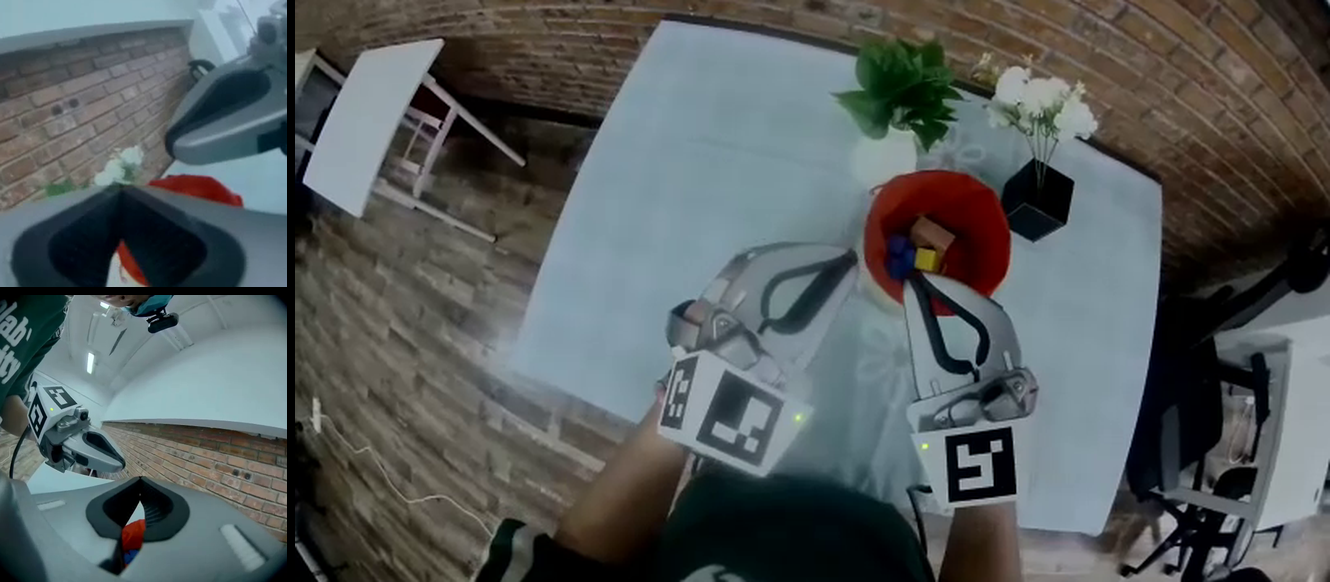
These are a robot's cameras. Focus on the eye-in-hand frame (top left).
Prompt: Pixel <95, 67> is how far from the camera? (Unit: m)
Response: 0.728m.

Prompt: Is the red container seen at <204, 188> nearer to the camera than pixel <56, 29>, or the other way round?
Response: I'd say the red container seen at <204, 188>.

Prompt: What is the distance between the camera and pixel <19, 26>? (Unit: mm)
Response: It's about 395mm away.

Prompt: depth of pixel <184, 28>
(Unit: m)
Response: Roughly 1.287m from the viewpoint.

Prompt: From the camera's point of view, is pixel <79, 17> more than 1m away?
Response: No

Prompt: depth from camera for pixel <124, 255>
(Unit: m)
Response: Depth: 0.267m.

